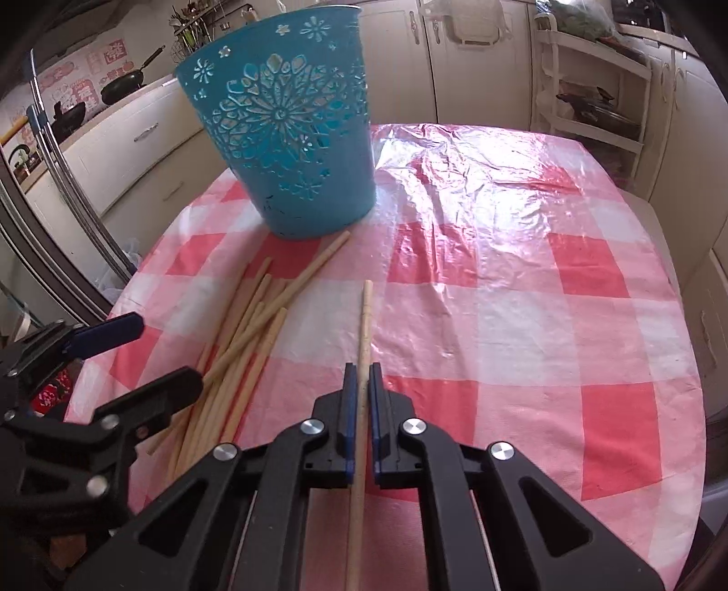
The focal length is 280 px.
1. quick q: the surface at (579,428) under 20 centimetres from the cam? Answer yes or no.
Yes.
